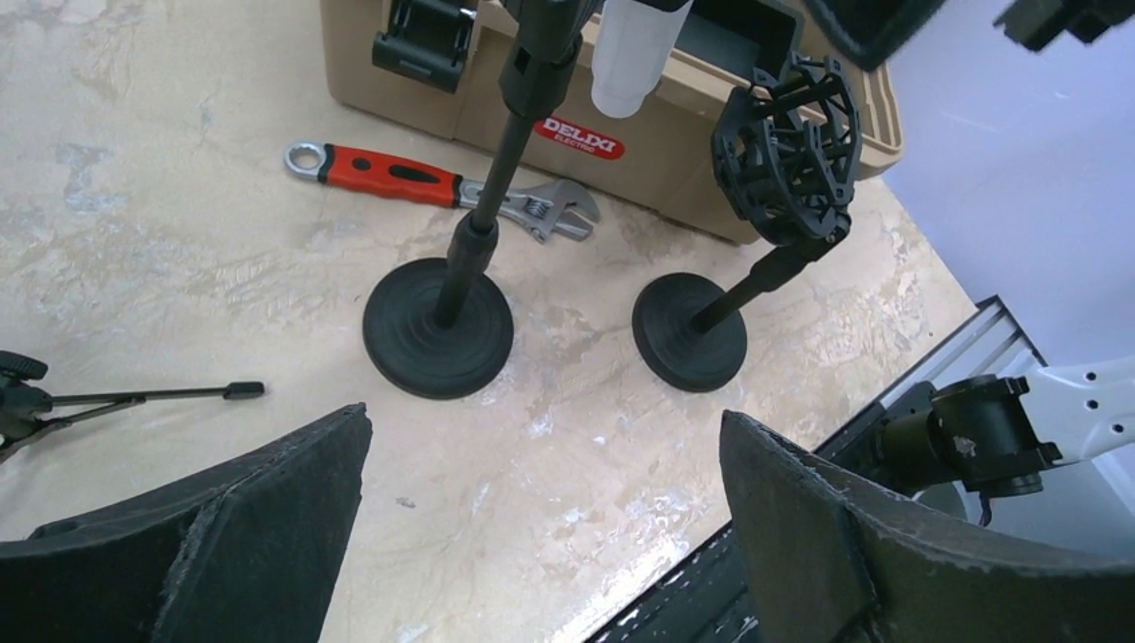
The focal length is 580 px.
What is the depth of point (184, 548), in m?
0.075
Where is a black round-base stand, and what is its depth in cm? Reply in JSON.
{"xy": [695, 358], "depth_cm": 48.8}
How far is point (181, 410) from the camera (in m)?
0.353
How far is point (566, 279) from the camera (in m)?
0.490
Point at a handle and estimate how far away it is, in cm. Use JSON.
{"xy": [391, 177], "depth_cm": 45.0}
